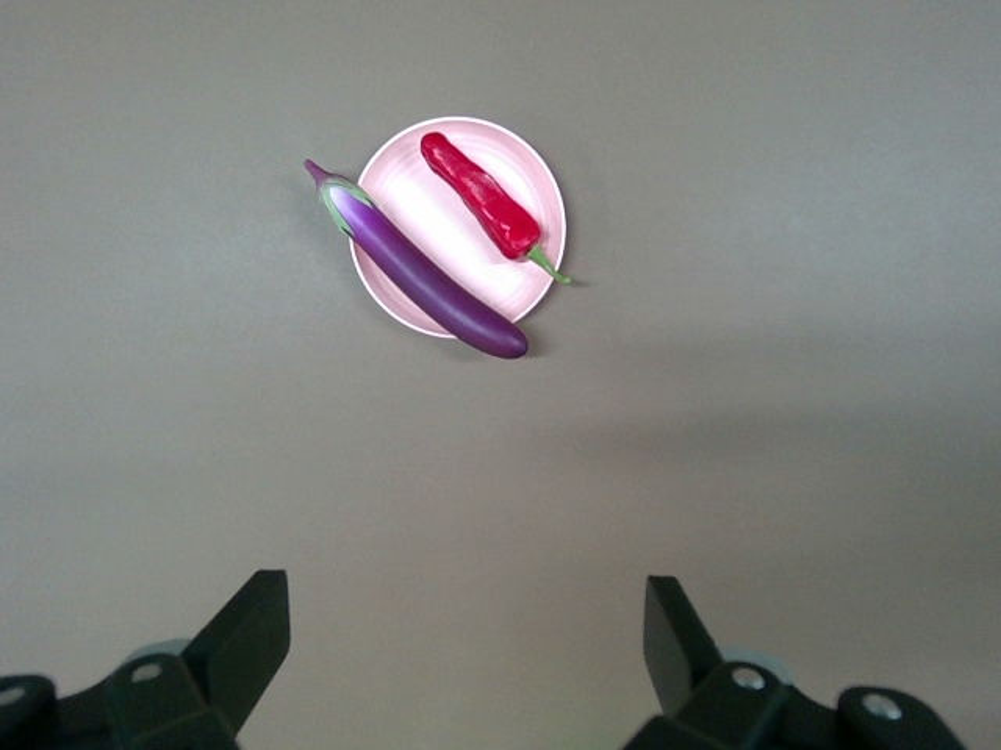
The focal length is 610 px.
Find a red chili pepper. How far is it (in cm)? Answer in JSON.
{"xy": [516, 233], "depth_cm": 53.5}
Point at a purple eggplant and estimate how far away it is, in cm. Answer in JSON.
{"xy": [432, 289], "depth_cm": 52.5}
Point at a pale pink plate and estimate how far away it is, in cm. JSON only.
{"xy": [398, 178], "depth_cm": 56.3}
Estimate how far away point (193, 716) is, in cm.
8.6
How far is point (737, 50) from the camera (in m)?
0.553
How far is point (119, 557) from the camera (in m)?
0.621
